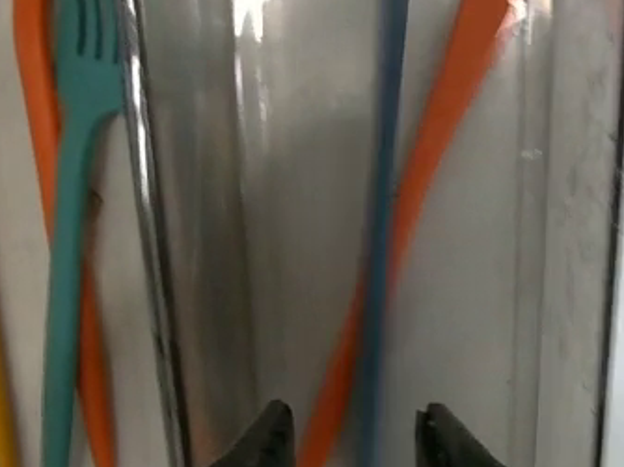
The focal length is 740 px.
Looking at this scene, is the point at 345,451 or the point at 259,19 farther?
the point at 345,451

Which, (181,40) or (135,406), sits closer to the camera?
(181,40)

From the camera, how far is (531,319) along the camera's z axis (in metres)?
0.180

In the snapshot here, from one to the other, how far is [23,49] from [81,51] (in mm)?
13

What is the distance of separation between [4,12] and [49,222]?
0.050 metres

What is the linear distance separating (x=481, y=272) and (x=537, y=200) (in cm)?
2.2

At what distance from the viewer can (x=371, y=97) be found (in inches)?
6.85

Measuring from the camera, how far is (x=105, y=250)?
19.0 centimetres

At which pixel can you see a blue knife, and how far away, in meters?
(392, 131), 0.175 meters

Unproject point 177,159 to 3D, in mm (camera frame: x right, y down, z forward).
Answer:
(-32, -18, 183)

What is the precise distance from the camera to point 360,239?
0.182 meters

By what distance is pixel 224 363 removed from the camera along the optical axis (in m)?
0.194

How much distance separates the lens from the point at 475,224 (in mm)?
177

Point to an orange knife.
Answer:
[459,95]

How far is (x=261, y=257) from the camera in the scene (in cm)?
18.6

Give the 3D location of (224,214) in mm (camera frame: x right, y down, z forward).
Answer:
(-21, -4, 185)

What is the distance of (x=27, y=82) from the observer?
177 millimetres

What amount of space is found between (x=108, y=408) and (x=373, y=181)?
0.312 feet
